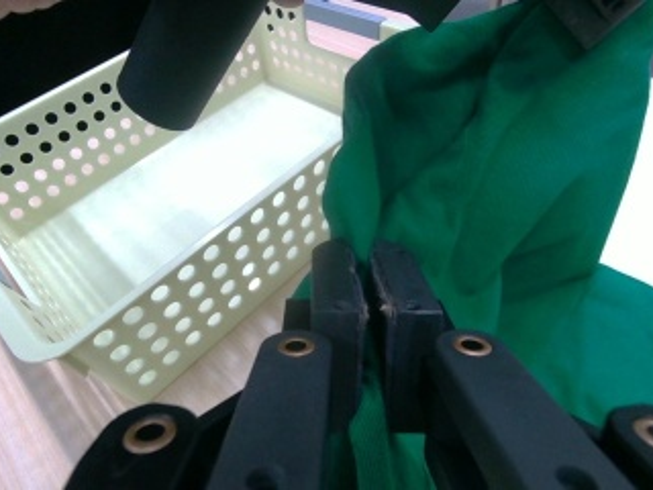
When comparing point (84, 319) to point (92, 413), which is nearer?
point (92, 413)

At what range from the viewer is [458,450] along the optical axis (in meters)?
0.068

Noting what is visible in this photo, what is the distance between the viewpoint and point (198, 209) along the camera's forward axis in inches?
13.14

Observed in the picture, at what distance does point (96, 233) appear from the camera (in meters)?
0.329

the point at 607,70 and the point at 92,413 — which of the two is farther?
the point at 92,413

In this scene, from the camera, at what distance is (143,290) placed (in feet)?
0.611

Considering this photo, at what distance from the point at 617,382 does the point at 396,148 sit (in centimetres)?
16.2

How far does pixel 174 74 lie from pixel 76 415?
212 mm

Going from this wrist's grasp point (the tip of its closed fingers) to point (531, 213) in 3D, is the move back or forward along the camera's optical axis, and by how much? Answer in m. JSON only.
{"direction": "forward", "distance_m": 0.036}

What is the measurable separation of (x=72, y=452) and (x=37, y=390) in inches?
1.92

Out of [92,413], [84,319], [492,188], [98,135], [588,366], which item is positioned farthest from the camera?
[98,135]

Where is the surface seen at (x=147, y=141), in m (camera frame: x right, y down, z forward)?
(-0.152, -0.088, 0.375)

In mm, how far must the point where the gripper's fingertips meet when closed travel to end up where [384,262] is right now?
16

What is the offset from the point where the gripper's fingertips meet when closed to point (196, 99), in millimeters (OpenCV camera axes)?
(-42, -47, 10)

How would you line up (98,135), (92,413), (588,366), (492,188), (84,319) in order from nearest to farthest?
(492,188)
(588,366)
(92,413)
(84,319)
(98,135)

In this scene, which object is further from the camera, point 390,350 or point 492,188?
point 492,188

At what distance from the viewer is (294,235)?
258 mm

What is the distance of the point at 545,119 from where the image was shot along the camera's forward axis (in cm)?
13.5

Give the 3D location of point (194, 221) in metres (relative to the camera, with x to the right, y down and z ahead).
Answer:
(-0.097, -0.017, 0.326)

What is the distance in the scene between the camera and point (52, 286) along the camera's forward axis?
0.301m

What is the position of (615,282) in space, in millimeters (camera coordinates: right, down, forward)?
(157, 21, 244)

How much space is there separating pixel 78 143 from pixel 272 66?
0.188 meters

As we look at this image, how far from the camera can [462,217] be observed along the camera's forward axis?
5.91 inches

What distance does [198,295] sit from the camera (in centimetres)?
22.1

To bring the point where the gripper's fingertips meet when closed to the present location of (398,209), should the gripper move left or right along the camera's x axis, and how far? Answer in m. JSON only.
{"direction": "right", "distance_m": 0.019}

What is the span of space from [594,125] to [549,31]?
0.031 metres

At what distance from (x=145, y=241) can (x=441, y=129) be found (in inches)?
9.44
